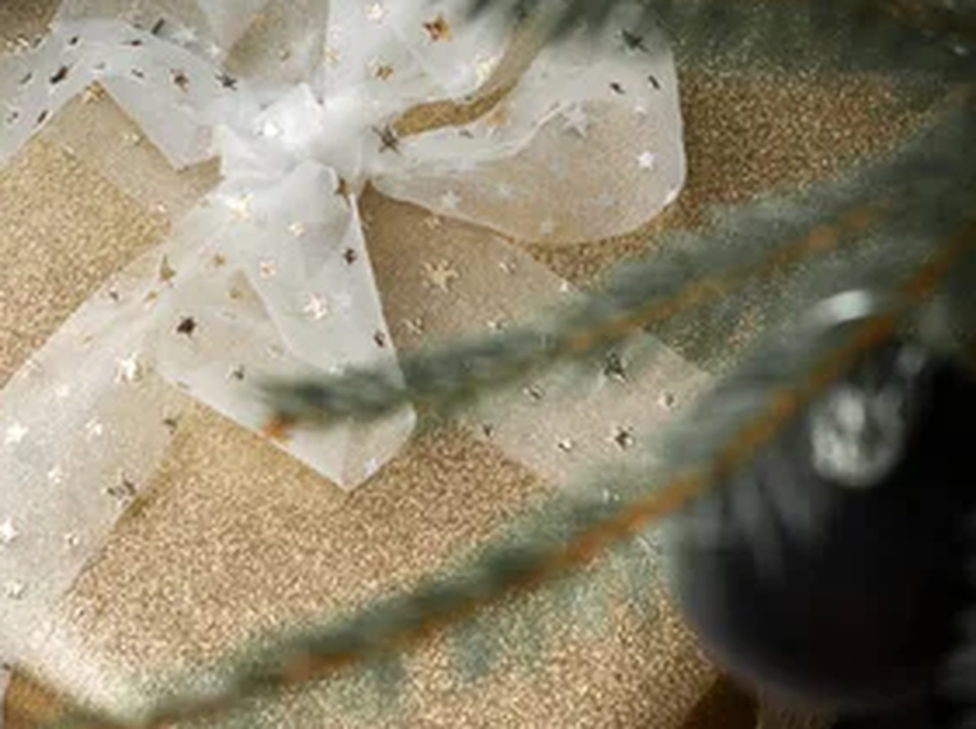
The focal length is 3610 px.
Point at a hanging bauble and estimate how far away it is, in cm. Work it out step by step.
Position in the image: (845, 539)
Edge pixels: (758, 685), (953, 362)
Size in pixels = √((953 - 758)² + (685 - 362)²) = 377 px
Physical size ≈ 7.3 cm
Depth = focal length × physical size / size in pixels = 3610 × 7.3 / 377 = 69.9 cm
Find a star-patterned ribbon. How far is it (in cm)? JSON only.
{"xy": [290, 137], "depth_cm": 106.7}
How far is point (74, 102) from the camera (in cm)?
108.9
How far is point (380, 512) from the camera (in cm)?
102.3
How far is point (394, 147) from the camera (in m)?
1.071
